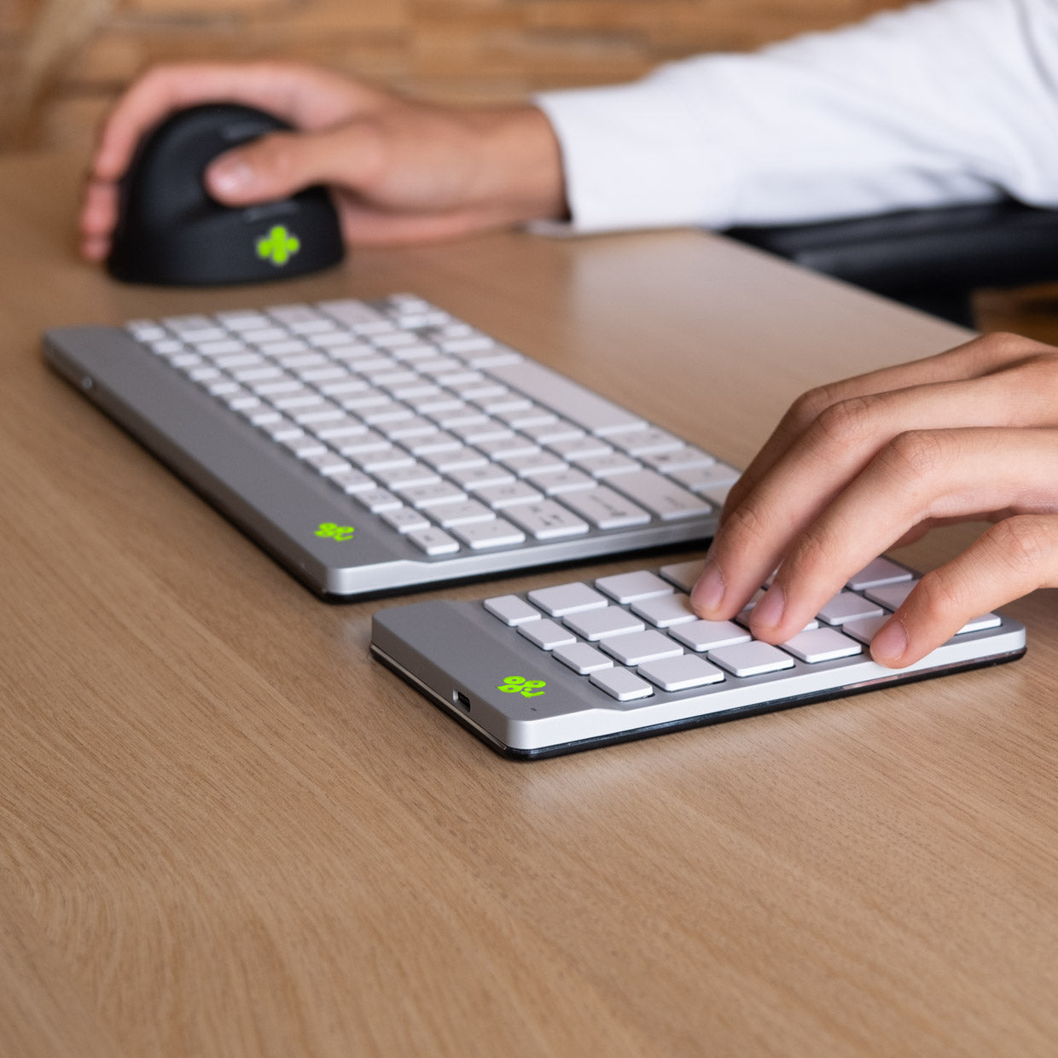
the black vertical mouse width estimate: 3 in
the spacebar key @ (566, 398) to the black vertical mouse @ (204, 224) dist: 9 in
